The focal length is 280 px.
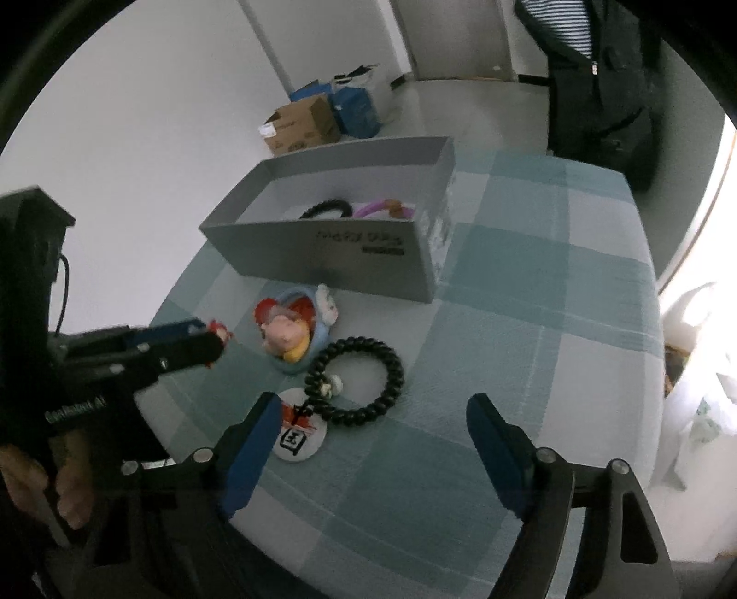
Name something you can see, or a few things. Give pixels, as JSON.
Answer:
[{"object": "black bead bracelet", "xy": [354, 379]}]

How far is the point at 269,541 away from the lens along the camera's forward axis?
115 mm

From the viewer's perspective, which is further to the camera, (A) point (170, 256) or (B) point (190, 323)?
(A) point (170, 256)

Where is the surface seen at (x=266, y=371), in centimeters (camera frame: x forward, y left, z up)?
(17.6, 7.3, -3.4)

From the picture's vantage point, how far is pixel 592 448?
97 mm

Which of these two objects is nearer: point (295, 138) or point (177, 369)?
point (177, 369)

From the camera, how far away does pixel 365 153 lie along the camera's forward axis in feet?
0.633

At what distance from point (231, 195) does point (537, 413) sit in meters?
0.274

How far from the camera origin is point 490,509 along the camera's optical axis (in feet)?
0.329

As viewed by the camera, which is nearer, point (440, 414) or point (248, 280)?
point (440, 414)

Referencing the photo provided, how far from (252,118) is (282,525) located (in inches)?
52.04

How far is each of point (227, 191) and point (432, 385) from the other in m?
1.158

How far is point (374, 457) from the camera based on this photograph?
0.426 ft

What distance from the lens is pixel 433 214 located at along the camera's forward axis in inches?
5.60

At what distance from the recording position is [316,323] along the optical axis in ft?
0.539

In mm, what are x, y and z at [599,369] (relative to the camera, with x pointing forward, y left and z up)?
(115, -117, -26)

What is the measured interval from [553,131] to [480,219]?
915 mm

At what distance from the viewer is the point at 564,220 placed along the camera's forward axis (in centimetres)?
17.1
